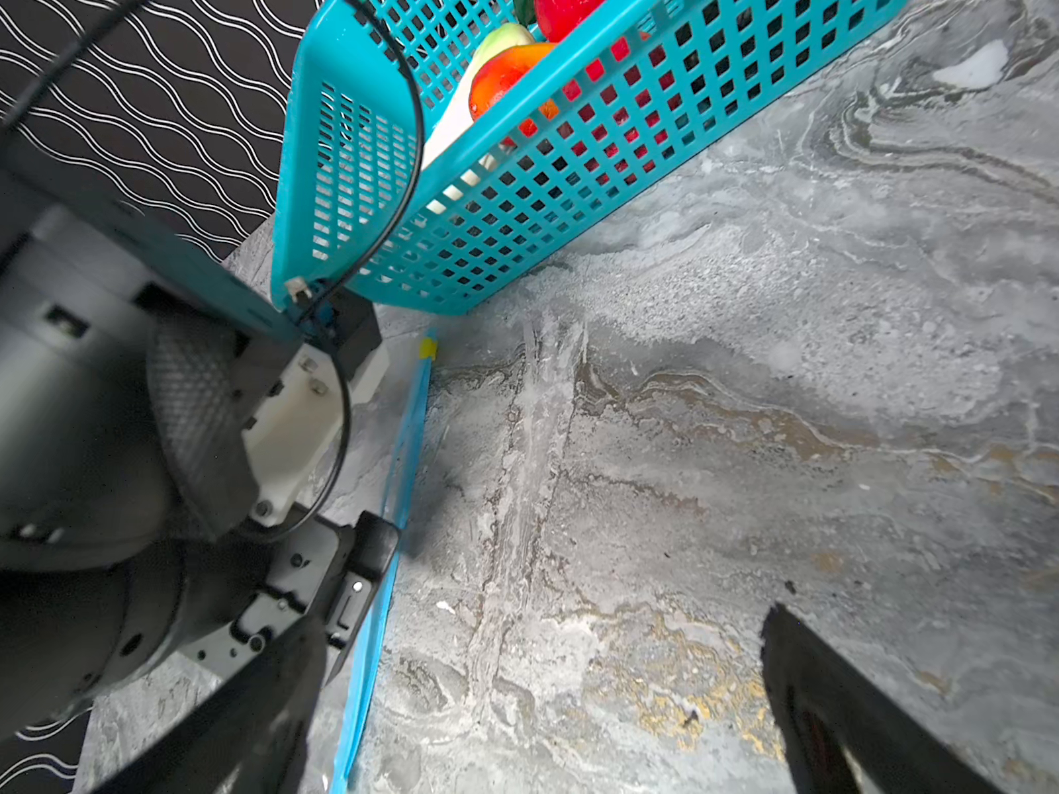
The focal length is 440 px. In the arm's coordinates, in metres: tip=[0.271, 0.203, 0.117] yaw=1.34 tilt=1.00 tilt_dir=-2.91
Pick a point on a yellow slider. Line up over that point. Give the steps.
Yellow slider: pixel (427, 348)
Going straight down, the gripper lands at: (697, 609)
Offset right in the image ≈ -0.164 m
Offset up in the image ≈ 0.151 m
Image right, in the arm's axes = (cos(yaw), sin(yaw)) = (cos(1.34), sin(1.34)) = (0.229, 0.973)
Image up, in the arm's axes = (-sin(yaw), cos(yaw)) = (-0.973, 0.229)
Move = offset right × image right + offset up × image up = -0.164 × (0.229, 0.973) + 0.151 × (-0.973, 0.229) = (-0.184, -0.125) m
Goal = tip + move = (0.271, 0.203) + (-0.184, -0.125) = (0.087, 0.078) m
Length of the move = √((-0.184)² + (-0.125)²) = 0.222 m
Lined up before moving (within 0.02 m)? 0.222 ≥ 0.02, so no
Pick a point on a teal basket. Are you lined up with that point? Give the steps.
Teal basket: pixel (517, 173)
Going straight down, the gripper lands at: (697, 609)
Offset right in the image ≈ -0.033 m
Offset up in the image ≈ 0.166 m
Image right, in the arm's axes = (cos(yaw), sin(yaw)) = (cos(1.34), sin(1.34)) = (0.229, 0.973)
Image up, in the arm's axes = (-sin(yaw), cos(yaw)) = (-0.973, 0.229)
Move = offset right × image right + offset up × image up = -0.033 × (0.229, 0.973) + 0.166 × (-0.973, 0.229) = (-0.169, 0.006) m
Goal = tip + move = (0.271, 0.203) + (-0.169, 0.006) = (0.102, 0.209) m
Length of the move = √((-0.169)² + 0.006²) = 0.169 m
Lined up (within 0.02 m)? 0.169 ≥ 0.02, so no
